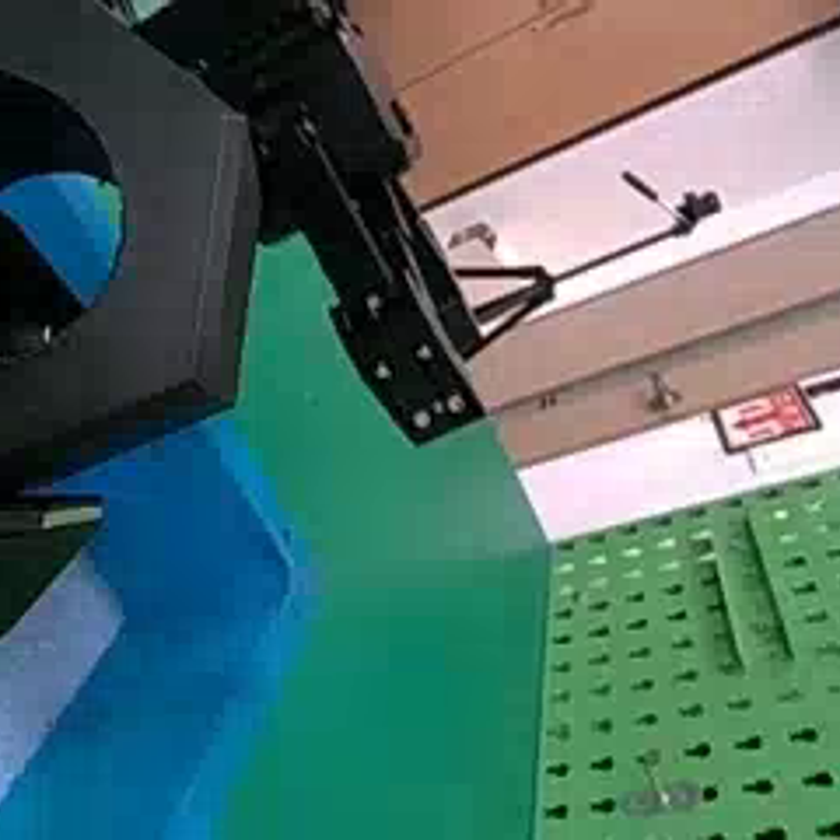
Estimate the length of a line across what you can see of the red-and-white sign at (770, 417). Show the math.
True size: about 15.3 cm
Edge pixels: (723, 434), (806, 406)
Apparent size = sqrt((806 - 723)^2 + (434 - 406)^2) = 88 px
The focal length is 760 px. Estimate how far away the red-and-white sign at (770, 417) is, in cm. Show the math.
Depth = focal length * true size / apparent size = 760 * 15.3 / 88 = 132.1 cm
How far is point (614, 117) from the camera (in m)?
2.405
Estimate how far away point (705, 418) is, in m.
1.517
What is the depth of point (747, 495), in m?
1.071
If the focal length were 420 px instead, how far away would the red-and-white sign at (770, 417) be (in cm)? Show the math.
Depth = focal length * true size / apparent size = 420 * 15.3 / 88 = 73.0 cm
